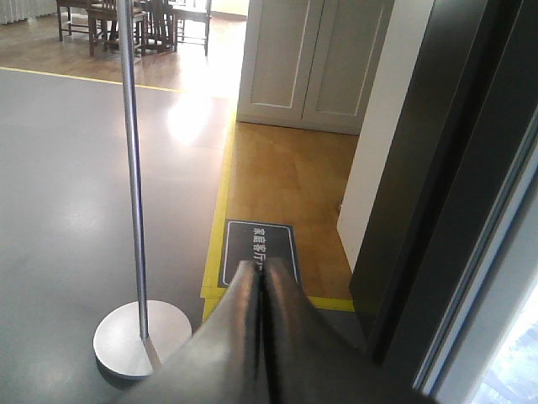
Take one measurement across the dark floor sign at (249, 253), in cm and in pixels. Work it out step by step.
Real size ≈ 29.9 cm
Opposite edges: (223, 253), (296, 253)
Apparent size = 296 - 223 = 73 px
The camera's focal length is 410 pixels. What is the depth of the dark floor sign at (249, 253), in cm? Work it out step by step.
Depth = focal length * real size / apparent size = 410 * 29.9 / 73 = 167.9 cm
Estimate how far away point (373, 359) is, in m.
0.471
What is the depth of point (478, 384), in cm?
38.7
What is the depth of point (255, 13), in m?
2.705
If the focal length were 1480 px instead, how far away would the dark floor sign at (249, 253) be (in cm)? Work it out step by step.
Depth = focal length * real size / apparent size = 1480 * 29.9 / 73 = 606.2 cm
